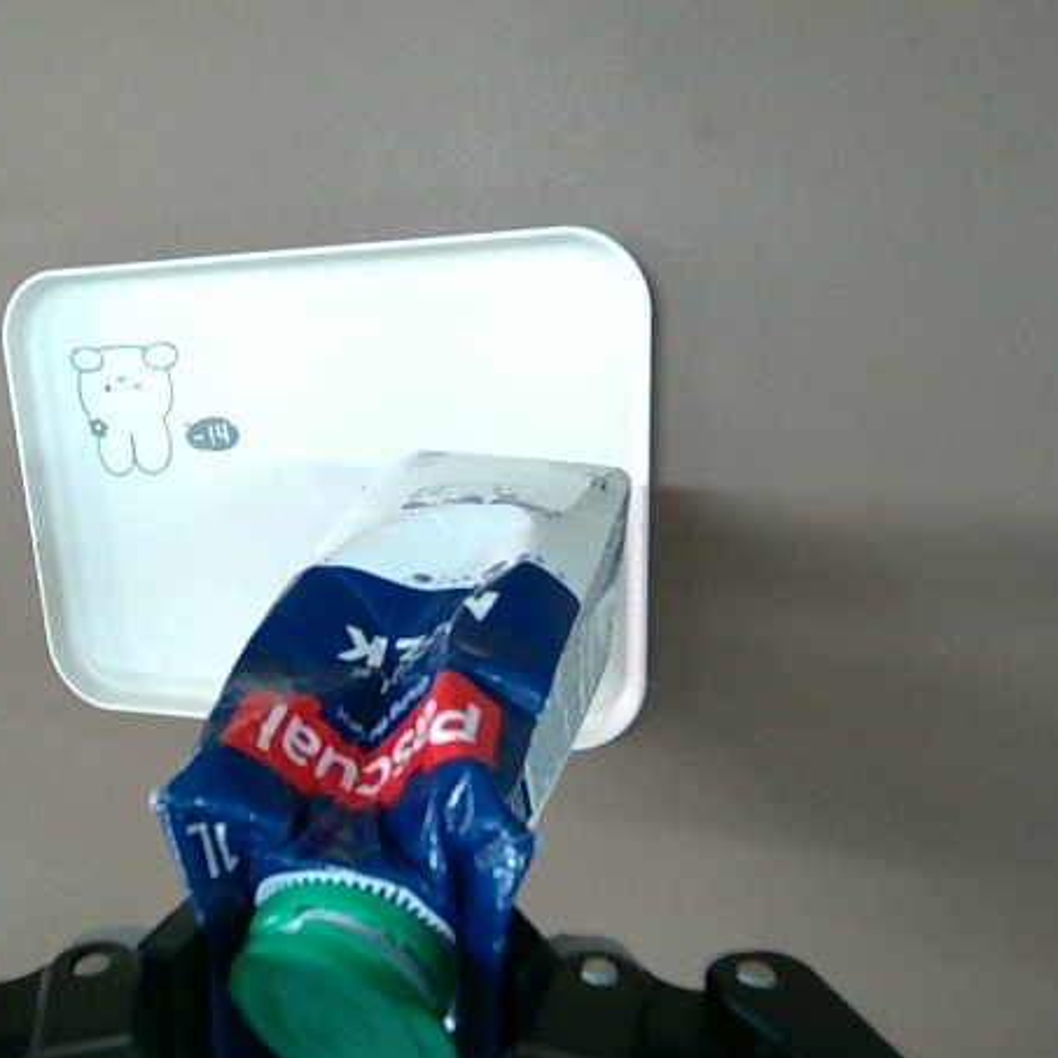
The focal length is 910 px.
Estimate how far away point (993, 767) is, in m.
0.360
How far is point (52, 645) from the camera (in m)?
0.474
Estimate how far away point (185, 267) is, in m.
0.411
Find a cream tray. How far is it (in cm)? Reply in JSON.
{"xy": [370, 377], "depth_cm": 39.8}
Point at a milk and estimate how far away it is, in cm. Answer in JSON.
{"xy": [421, 769], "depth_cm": 13.7}
